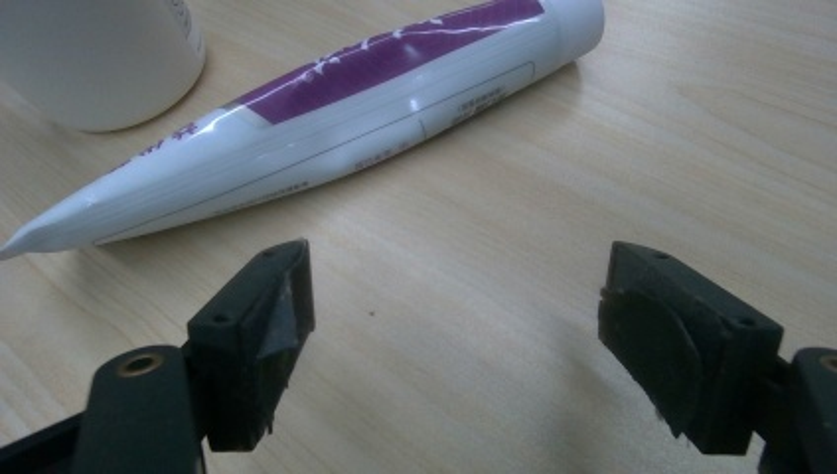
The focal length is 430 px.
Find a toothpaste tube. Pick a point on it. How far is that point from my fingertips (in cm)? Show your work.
Where the fingertips would meet: pixel (451, 261), depth ≈ 11.2 cm
Toothpaste tube: pixel (364, 103), depth ≈ 14.0 cm
Ahead = object depth - fingertip depth = 14.0 - 11.2 = 2.8 cm
Right of the fingertips ≈ -2.6 cm
Down from the fingertips ≈ -5.0 cm
Distance = √(ahead² + right² + down²) = √(2.8² + (-2.6)² + (-5.0)²) = 6.3 cm
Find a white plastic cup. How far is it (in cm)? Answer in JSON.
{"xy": [103, 58], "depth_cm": 14.8}
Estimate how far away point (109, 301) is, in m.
0.139
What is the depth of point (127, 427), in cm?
5.1
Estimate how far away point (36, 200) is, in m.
0.162
